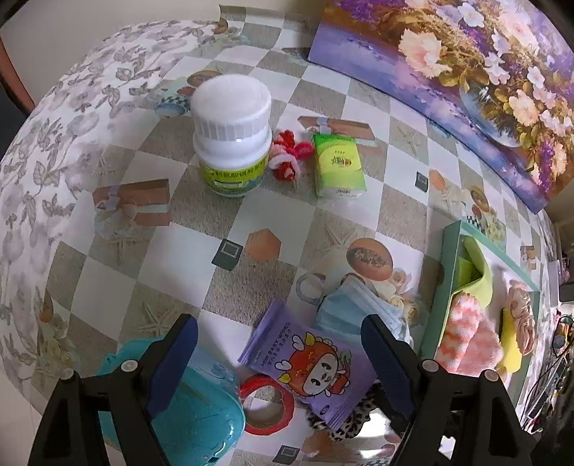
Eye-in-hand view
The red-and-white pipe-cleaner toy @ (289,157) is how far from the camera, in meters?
0.210m
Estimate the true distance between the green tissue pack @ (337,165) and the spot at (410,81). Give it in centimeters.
22.7cm
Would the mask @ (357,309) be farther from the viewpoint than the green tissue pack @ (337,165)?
no
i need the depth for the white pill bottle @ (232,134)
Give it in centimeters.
13.2cm
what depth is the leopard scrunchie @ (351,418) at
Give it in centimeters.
14.3cm
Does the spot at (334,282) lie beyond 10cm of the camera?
yes
